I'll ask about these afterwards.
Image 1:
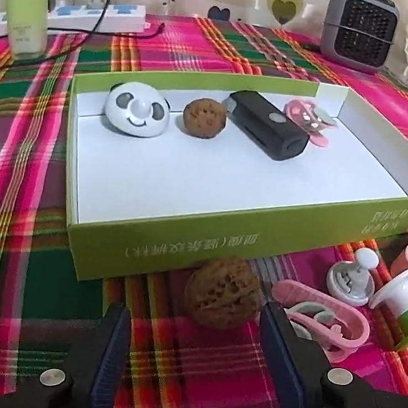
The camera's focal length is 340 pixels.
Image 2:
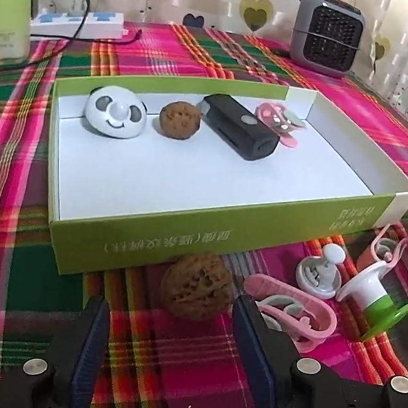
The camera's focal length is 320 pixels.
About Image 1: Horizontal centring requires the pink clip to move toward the left.
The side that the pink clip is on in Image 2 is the right.
